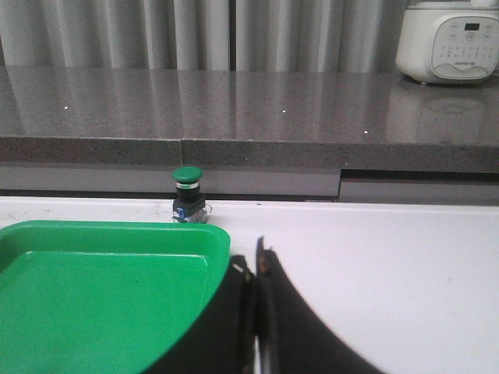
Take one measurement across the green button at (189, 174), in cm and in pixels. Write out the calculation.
Real size ~ 3.5 cm
Opposite edges: (172, 174), (202, 174)
Size in the image = 202 - 172 = 30 px
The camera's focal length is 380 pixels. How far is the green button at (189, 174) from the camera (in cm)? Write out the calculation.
Distance from the camera = focal length * real size / size in the image = 380 * 3.5 / 30 = 44.3 cm
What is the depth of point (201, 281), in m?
0.392
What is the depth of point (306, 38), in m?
1.083
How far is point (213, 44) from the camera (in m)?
1.077
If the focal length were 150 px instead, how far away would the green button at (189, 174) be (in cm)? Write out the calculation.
Distance from the camera = focal length * real size / size in the image = 150 * 3.5 / 30 = 17.5 cm
